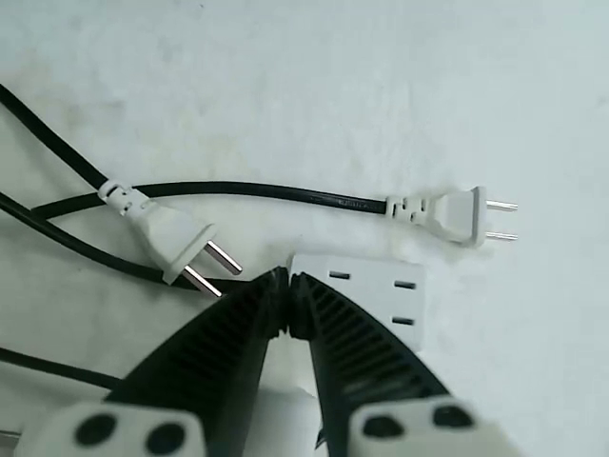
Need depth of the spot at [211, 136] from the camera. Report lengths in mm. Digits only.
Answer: 172
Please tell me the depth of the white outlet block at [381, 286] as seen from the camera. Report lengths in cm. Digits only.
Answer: 15
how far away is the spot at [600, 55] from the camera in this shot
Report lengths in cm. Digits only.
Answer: 22
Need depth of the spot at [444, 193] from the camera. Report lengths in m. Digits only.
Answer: 0.17
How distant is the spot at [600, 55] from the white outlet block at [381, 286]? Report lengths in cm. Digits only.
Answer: 18
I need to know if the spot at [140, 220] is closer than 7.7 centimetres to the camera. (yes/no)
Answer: no
